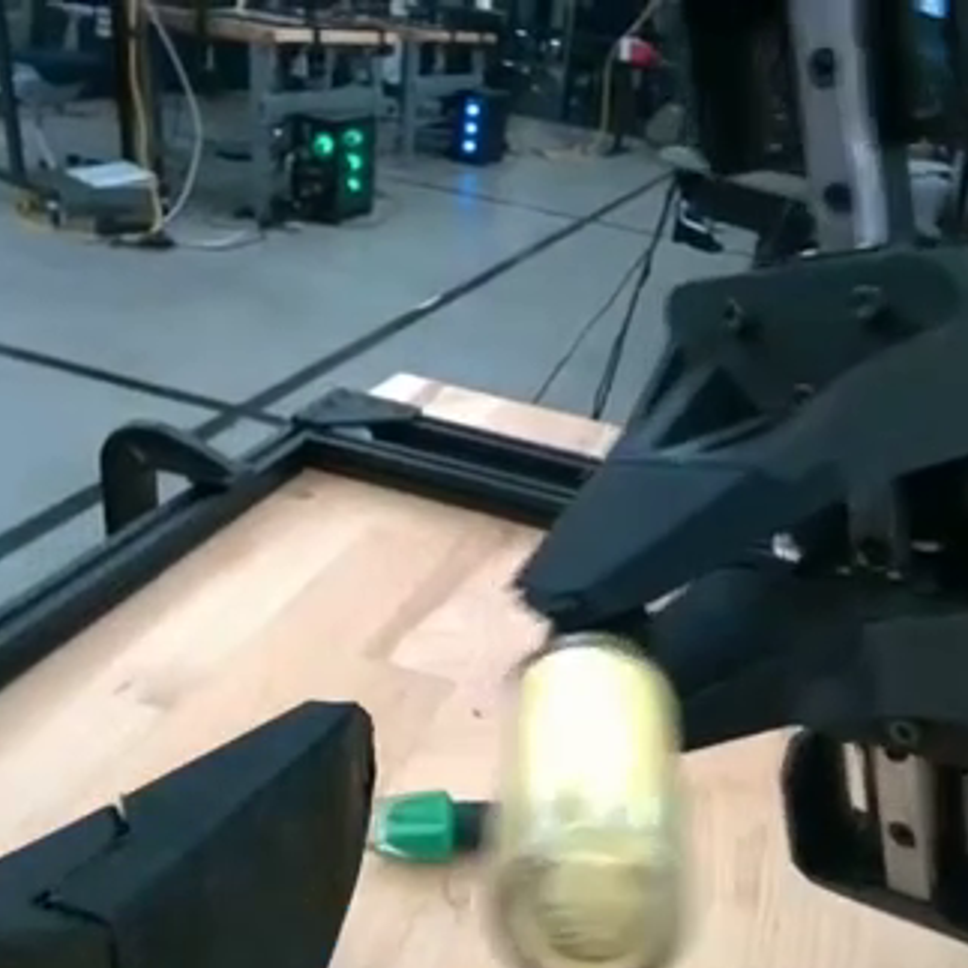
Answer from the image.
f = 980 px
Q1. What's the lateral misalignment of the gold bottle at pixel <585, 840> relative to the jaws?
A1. 0.011 metres left.

